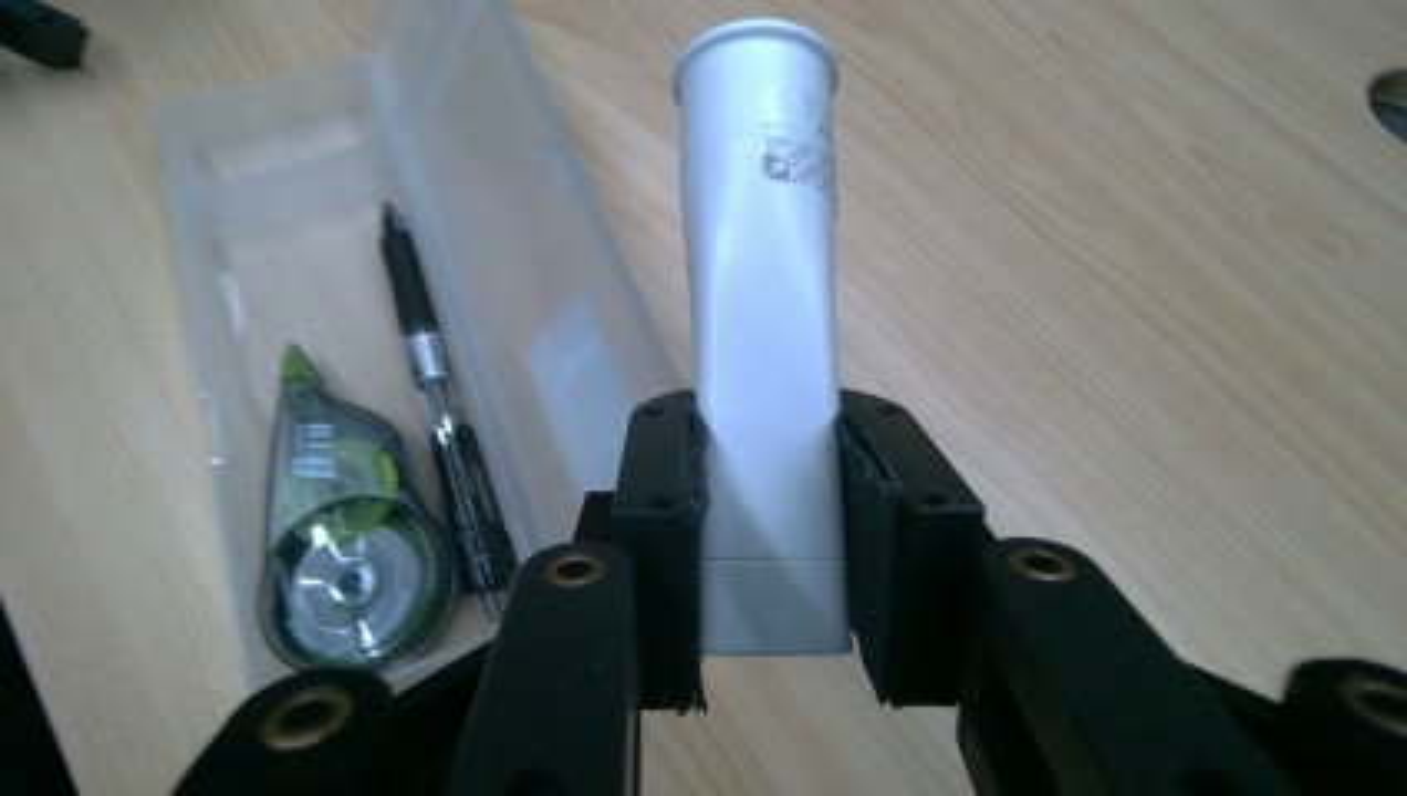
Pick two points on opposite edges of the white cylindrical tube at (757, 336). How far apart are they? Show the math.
True size ≈ 1.8 cm
Edge pixels: (696, 338), (835, 335)
Size in pixels = sqrt((835 - 696)^2 + (338 - 335)^2) = 139 px
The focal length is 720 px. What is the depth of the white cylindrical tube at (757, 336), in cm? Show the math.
Distance = focal length * true size / size in pixels = 720 * 1.8 / 139 = 9.3 cm
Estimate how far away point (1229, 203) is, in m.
0.28
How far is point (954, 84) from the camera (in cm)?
29.3
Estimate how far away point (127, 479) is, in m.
0.21
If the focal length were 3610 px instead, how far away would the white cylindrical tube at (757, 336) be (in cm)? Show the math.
Distance = focal length * true size / size in pixels = 3610 * 1.8 / 139 = 46.7 cm
